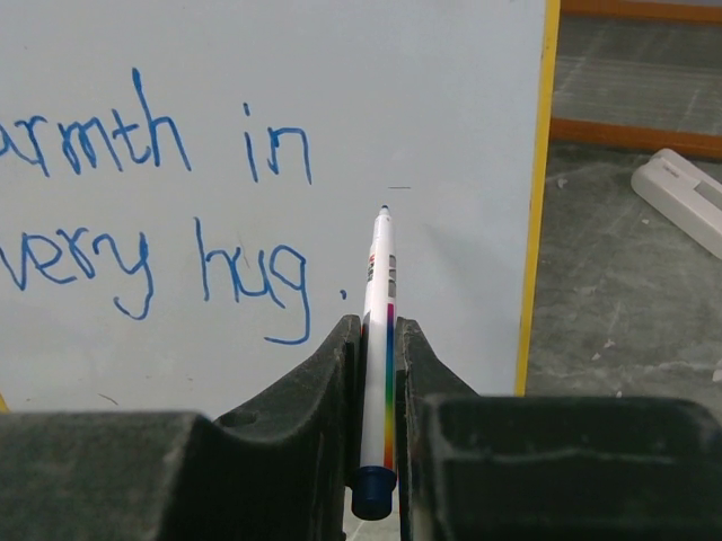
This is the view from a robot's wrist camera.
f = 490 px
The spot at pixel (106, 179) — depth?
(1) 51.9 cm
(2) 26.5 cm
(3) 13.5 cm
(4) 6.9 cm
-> (2)
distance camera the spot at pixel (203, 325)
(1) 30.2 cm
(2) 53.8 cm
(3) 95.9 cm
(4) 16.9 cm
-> (1)
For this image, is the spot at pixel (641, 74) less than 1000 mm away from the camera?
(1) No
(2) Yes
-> (2)
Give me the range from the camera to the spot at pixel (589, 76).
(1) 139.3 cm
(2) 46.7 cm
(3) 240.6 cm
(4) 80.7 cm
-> (2)
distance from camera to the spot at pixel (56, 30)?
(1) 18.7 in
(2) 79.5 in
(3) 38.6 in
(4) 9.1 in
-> (4)
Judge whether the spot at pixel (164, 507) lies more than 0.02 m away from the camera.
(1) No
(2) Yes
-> (2)
